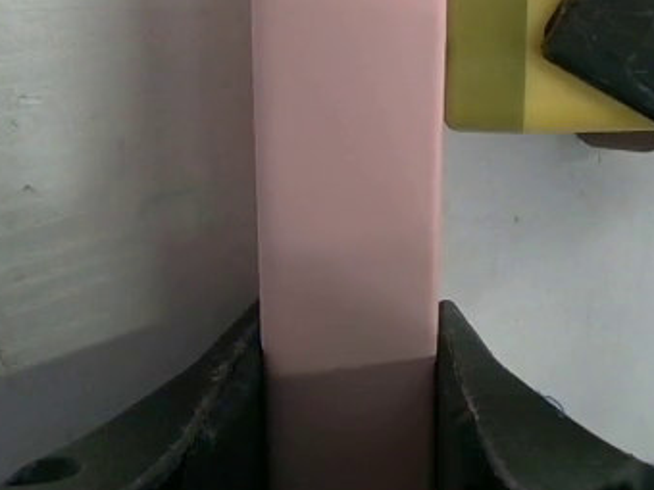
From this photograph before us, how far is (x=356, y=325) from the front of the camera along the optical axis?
0.362 ft

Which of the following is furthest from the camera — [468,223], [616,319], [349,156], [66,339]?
[616,319]

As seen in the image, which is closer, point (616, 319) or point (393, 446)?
point (393, 446)

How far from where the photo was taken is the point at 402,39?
0.099 meters

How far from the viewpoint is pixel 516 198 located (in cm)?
20.4

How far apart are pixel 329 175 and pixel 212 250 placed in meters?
0.046

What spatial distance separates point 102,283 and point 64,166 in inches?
0.83

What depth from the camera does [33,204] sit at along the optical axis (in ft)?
0.395

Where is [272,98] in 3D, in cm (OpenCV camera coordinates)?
(-0.7, -2.0, 10.2)

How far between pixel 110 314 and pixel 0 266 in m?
0.020

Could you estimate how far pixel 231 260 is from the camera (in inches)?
5.77

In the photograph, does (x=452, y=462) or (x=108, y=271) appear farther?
(x=108, y=271)

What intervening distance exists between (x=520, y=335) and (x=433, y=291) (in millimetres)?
117

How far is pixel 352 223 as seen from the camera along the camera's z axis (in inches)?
4.18

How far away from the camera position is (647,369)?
0.281 m

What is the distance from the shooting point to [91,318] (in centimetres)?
13.1

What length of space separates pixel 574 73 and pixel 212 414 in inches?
2.77

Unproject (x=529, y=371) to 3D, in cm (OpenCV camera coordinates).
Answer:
(6.1, 3.8, 22.5)

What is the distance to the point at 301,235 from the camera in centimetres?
10.7

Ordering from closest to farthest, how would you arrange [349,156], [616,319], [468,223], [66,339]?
[349,156] → [66,339] → [468,223] → [616,319]

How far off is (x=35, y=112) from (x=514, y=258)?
0.135m

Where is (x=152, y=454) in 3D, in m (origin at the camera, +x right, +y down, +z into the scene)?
(-0.018, 0.022, 0.083)
